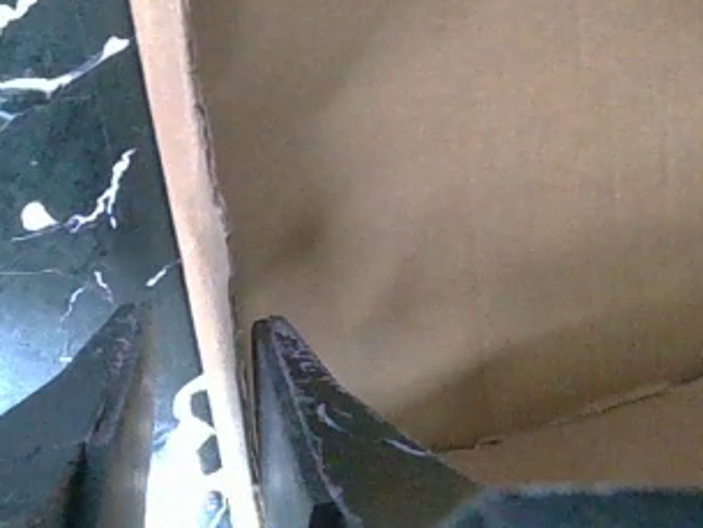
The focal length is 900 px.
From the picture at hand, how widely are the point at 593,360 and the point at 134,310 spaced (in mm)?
129

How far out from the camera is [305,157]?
0.611 ft

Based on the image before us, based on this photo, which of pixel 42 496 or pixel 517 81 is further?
pixel 517 81

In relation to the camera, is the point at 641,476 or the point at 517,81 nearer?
the point at 517,81

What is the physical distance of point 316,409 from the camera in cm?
10.1

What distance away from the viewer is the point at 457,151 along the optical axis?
20.0 centimetres

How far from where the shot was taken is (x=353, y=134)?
189mm

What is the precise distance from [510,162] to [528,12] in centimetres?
3.3

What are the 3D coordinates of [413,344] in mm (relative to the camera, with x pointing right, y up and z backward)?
(13, -18, -210)

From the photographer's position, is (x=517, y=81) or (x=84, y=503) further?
(x=517, y=81)

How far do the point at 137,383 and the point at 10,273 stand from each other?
0.073m

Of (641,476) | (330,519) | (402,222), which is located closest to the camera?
(330,519)

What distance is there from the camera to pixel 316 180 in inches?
7.45

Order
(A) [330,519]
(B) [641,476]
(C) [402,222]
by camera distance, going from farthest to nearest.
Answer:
1. (B) [641,476]
2. (C) [402,222]
3. (A) [330,519]

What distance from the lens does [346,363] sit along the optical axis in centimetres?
20.5

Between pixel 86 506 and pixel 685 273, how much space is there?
0.633ft

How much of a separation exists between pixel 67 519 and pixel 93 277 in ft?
0.394

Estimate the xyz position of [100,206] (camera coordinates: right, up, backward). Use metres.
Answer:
(-0.051, 0.012, -0.177)

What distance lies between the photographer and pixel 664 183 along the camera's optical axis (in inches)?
8.85

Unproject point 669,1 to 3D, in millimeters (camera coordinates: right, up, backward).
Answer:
(71, 59, -210)

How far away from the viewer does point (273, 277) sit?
0.192 meters

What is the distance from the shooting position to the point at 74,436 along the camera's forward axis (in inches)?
3.49

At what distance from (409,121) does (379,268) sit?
0.033m
